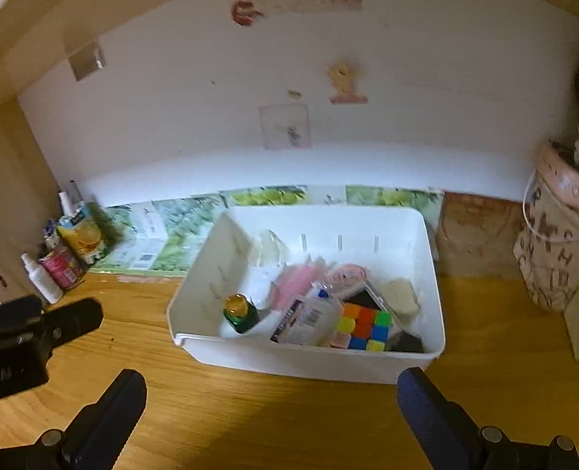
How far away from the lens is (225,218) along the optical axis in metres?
0.486

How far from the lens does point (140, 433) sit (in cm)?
28.6

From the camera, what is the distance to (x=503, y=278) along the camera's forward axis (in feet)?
1.316

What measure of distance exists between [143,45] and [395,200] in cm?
46.1

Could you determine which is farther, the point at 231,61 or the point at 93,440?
the point at 231,61

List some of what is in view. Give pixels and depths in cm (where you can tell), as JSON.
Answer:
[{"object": "patterned drawstring bag", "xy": [571, 256]}, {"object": "white rectangular plastic bin", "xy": [308, 361], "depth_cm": 29.3}, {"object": "multicoloured puzzle cube", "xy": [363, 326], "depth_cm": 29.5}]

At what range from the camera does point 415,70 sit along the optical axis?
330 millimetres

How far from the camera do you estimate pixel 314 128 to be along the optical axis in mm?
416

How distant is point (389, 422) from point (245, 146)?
42.6 cm

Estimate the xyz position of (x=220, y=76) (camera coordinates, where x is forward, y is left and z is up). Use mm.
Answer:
(385, 93, 233)

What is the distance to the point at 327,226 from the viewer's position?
1.549 feet

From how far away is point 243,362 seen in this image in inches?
12.82

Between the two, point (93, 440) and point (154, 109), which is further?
point (154, 109)

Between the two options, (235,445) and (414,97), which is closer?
(235,445)

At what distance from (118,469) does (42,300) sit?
451mm

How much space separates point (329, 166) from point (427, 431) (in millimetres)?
411

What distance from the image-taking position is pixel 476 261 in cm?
43.5

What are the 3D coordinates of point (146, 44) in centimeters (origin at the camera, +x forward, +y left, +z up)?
(35.7, 20.6, 30.2)
